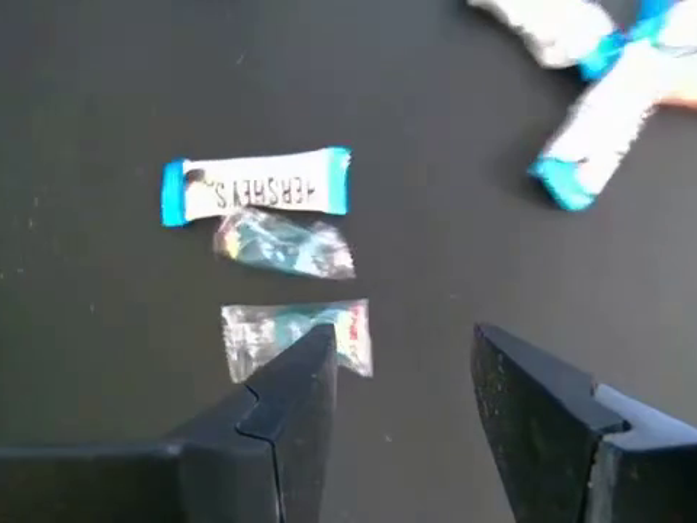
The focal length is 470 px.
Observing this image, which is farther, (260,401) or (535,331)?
(535,331)

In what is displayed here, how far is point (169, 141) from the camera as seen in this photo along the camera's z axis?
253 mm

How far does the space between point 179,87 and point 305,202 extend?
9.4 centimetres

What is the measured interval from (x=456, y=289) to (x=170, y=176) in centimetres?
15.9

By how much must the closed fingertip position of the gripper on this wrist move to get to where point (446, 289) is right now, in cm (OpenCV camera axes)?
(3.6, -0.4, 13.4)

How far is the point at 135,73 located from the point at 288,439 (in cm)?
25.2

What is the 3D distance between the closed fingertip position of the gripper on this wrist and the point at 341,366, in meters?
0.141

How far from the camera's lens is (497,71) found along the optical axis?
244 millimetres

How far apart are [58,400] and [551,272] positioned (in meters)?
0.267

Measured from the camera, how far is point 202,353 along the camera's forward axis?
9.76 inches

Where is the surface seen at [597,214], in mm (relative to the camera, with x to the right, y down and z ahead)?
(130, -25, 239)

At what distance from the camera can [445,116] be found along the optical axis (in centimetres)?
24.5

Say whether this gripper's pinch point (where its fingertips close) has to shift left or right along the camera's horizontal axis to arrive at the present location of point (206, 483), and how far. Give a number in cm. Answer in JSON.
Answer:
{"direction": "left", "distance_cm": 2.6}

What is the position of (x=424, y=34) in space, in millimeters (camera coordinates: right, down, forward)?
(41, -121, 247)

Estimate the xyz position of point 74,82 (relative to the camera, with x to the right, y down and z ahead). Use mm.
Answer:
(-147, -97, 256)

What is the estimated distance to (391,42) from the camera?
9.74 inches

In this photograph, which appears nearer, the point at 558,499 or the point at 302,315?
the point at 558,499

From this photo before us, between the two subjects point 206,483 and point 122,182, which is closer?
point 206,483

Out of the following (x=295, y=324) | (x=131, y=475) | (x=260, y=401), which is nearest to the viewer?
(x=131, y=475)

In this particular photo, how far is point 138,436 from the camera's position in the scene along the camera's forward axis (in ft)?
0.816

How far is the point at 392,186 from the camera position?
245 millimetres

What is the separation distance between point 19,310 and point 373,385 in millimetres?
193

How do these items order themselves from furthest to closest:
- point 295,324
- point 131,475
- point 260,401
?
point 295,324, point 260,401, point 131,475

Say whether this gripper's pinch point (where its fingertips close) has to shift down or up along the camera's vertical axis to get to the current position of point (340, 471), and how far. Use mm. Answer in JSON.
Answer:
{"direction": "down", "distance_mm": 90}

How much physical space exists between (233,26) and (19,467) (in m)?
0.262

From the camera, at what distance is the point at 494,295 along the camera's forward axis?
241 millimetres

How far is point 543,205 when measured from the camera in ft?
0.790
